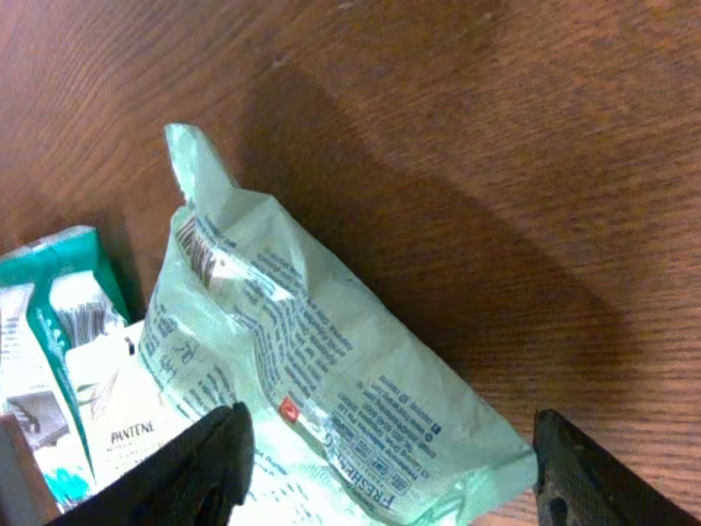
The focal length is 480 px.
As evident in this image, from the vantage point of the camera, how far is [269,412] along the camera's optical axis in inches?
4.61

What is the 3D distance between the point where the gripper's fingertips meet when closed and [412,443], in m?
0.009

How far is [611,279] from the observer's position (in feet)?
0.294

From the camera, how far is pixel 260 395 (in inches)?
4.72

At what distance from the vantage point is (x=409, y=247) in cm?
12.1

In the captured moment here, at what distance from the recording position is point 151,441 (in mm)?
183

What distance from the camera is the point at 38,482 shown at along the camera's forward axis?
1.635ft

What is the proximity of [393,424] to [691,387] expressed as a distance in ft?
0.190

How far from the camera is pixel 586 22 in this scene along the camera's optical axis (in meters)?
0.083

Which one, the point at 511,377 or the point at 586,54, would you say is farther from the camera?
the point at 511,377

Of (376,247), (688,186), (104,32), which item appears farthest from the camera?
(104,32)

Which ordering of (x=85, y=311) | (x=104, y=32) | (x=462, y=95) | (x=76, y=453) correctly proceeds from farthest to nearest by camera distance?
(x=76, y=453)
(x=85, y=311)
(x=104, y=32)
(x=462, y=95)

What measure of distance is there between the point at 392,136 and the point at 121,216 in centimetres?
16.3

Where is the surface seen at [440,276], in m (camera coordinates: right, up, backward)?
(0.022, -0.003, -0.116)

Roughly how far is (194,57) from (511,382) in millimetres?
145

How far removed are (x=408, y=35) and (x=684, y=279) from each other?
0.077 metres

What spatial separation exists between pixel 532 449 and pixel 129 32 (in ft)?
0.664

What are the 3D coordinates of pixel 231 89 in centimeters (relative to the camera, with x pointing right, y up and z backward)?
(-3.8, 5.6, -15.5)

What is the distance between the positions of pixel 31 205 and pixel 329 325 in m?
0.291

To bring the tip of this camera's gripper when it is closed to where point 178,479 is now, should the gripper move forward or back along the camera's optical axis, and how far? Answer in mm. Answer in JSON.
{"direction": "back", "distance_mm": 27}

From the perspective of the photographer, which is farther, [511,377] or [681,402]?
[511,377]

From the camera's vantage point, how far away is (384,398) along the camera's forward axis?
0.101 meters

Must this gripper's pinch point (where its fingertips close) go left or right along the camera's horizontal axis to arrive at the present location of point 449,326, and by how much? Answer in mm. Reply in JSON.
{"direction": "right", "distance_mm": 19}

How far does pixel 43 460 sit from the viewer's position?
0.943ft

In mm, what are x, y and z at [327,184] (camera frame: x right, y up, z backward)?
(-6, 22, -135)

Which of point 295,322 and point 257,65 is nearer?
point 295,322

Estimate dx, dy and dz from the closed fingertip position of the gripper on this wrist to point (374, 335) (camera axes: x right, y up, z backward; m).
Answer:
(0.000, 0.018, -0.012)
